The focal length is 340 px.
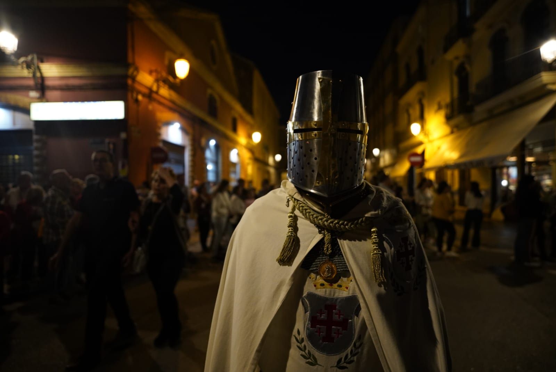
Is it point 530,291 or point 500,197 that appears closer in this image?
point 530,291

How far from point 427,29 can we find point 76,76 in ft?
64.5

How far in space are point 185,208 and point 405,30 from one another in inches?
924

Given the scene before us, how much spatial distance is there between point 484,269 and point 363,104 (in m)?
6.78

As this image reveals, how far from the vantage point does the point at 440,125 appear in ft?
63.8

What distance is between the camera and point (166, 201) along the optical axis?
3.88m

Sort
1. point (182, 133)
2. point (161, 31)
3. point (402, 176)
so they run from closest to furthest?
point (161, 31)
point (182, 133)
point (402, 176)

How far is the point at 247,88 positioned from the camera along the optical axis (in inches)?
1303

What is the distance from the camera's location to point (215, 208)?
7988 millimetres

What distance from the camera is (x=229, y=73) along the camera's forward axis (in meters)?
24.8

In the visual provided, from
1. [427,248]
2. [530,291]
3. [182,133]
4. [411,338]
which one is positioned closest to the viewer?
[411,338]

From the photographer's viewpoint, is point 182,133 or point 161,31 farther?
point 182,133

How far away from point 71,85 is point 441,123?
17973 mm

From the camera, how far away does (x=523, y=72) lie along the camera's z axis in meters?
12.2

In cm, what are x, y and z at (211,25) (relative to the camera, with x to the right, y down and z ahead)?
(-396, -957, 2038)

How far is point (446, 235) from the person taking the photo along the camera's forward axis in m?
12.0

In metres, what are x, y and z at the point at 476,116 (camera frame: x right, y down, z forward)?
(9.20, -3.20, 15.77)

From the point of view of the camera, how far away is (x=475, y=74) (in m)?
15.7

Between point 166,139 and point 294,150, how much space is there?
45.1 feet

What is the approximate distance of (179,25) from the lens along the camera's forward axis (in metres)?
15.6

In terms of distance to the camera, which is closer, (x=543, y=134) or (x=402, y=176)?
(x=543, y=134)

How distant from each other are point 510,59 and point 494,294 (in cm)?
1150

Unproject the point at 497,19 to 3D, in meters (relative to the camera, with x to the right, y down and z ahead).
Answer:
(8.92, -6.76, 13.82)
